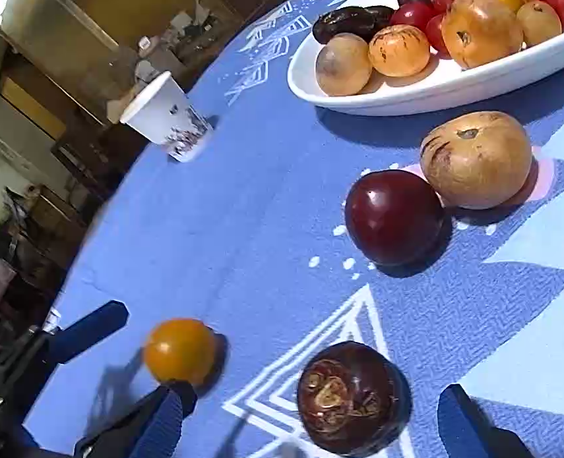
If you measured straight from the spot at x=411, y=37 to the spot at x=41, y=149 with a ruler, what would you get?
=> 4853 mm.
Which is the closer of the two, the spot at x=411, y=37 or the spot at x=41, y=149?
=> The spot at x=411, y=37.
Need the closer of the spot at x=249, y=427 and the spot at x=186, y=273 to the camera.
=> The spot at x=249, y=427.
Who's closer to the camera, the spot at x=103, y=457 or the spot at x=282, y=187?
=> The spot at x=103, y=457.
